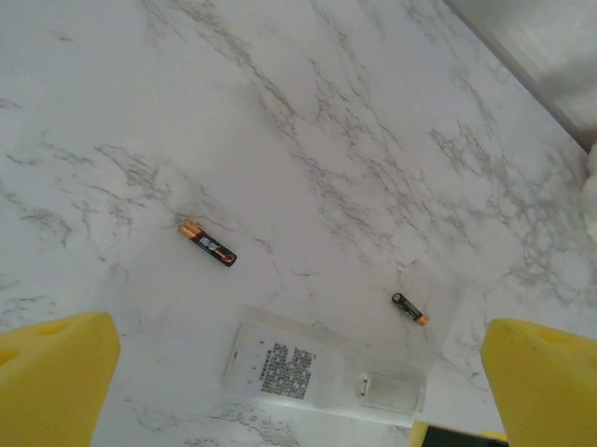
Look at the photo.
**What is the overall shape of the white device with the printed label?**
A long rectangle

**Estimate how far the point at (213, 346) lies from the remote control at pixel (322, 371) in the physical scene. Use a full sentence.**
Taking depth into account, the remote control at pixel (322, 371) and the point at (213, 346) are 8.1 cm apart.

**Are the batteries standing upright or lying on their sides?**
Both batteries are lying on their sides.

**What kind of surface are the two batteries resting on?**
The batteries are on a white surface with a grey marble pattern.

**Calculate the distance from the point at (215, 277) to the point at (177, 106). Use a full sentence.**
Going straight from the point at (215, 277) to the point at (177, 106) covers 11.9 cm.

